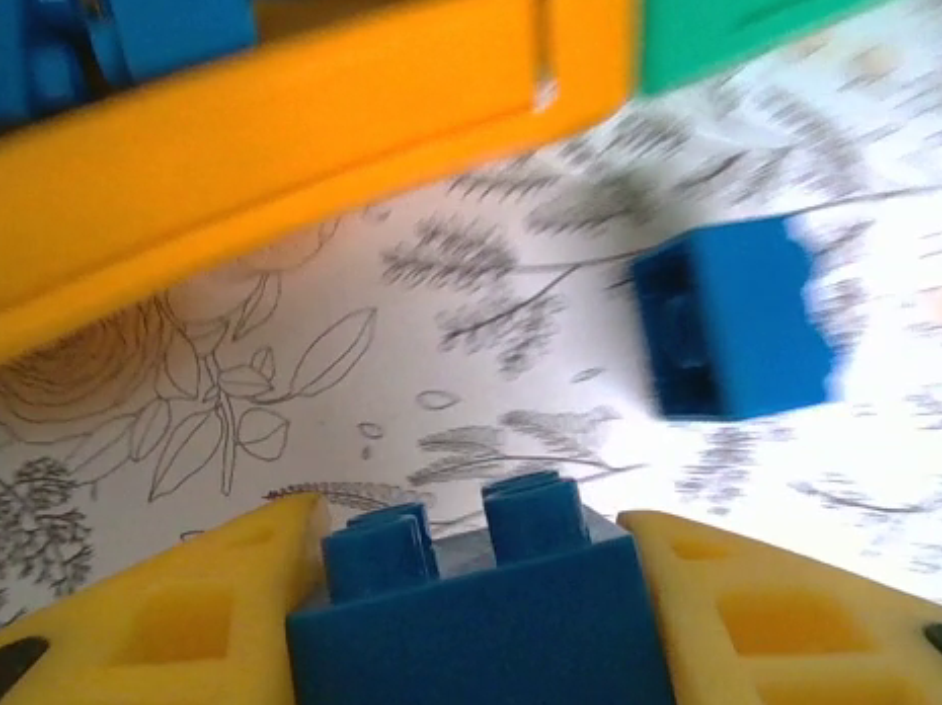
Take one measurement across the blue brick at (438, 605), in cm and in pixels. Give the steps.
Real span ≈ 2.9 cm
Edges: (317, 605), (651, 605)
Span in the image = 651 - 317 = 334 px
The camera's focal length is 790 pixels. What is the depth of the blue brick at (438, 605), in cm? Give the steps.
Depth = focal length · real span / span in the image = 790 · 2.9 / 334 = 6.9 cm
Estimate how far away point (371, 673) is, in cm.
6.9
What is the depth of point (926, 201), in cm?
17.0
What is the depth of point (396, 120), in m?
0.116
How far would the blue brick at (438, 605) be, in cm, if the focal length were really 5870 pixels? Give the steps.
Depth = focal length · real span / span in the image = 5870 · 2.9 / 334 = 51.0 cm
